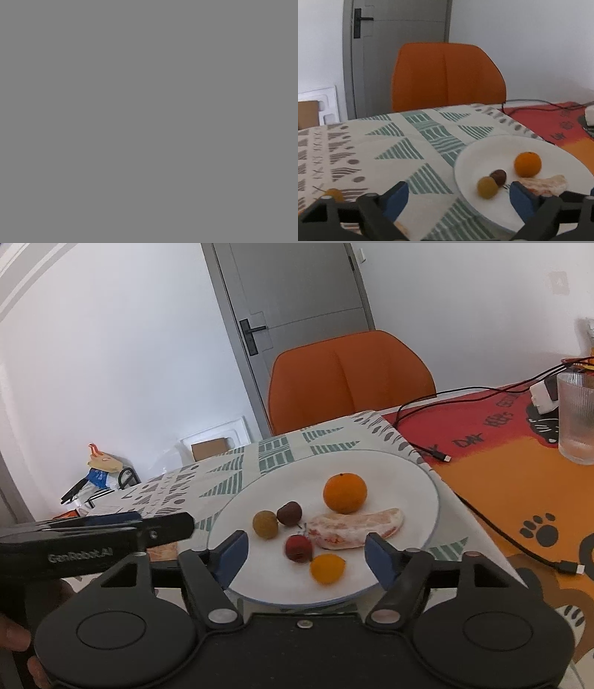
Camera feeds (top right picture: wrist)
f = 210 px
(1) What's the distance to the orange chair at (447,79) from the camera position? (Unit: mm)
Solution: Looks like 814 mm.
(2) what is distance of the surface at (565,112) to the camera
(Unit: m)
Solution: Depth: 0.612 m.
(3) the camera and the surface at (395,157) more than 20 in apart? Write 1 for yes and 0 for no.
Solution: 0
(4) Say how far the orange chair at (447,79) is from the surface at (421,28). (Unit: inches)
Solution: Approximately 39.1 in.
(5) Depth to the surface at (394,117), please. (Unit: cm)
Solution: Close to 46.8 cm.
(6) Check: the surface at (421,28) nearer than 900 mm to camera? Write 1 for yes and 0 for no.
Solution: 0
